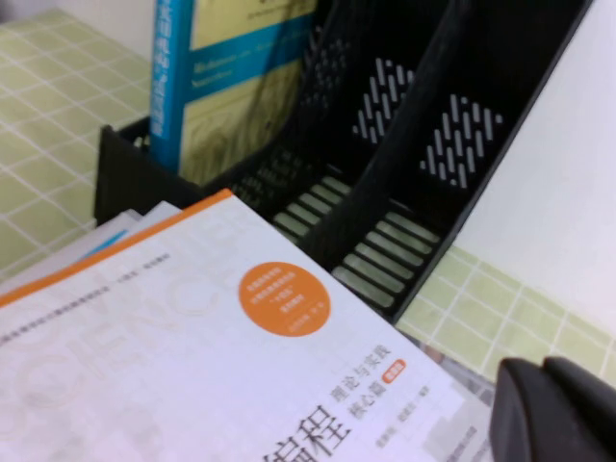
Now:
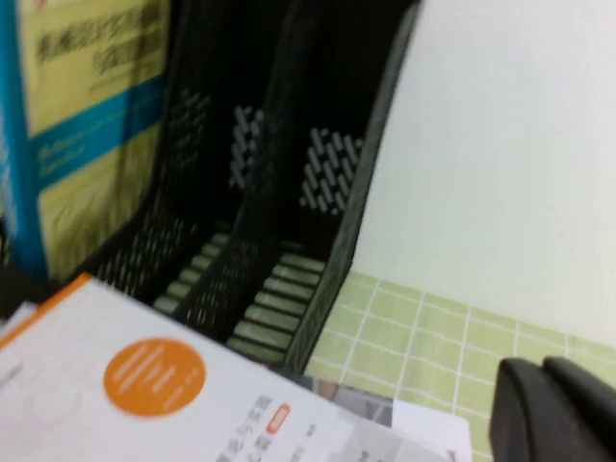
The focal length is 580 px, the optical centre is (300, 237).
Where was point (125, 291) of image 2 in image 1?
hidden
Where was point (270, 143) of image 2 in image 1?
[415, 100]
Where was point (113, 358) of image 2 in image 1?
[248, 273]
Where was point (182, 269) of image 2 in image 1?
[290, 203]
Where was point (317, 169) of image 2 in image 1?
[446, 136]
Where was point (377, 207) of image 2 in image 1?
[498, 188]
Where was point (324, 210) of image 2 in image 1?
[443, 178]
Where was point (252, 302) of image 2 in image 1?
[352, 251]
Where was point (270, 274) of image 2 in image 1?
[374, 228]
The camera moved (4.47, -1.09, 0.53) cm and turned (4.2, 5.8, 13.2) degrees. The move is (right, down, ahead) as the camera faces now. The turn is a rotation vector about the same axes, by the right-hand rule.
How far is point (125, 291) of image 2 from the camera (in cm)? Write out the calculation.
In image 1: hidden, so can't triangulate
Depth by eye ≈ 48.3 cm
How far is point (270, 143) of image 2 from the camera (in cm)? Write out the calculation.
In image 1: (415, 100)
Lens distortion: small
Corrected for the turn = (415, 100) rotated by (-4.2, -5.8, -13.2) degrees = (326, 130)
Parallax in x = 326 - 270 = 56 px
Pixels from centre = 326 - 300 = 26 px
Depth = (focal length * move right - pixels from centre * move ahead) / parallax = (580 * 4.47 - 26 * 0.53) / 56 = (2592.6 - 13.78) / 56 = 2578.82 / 56 = 46.1 cm
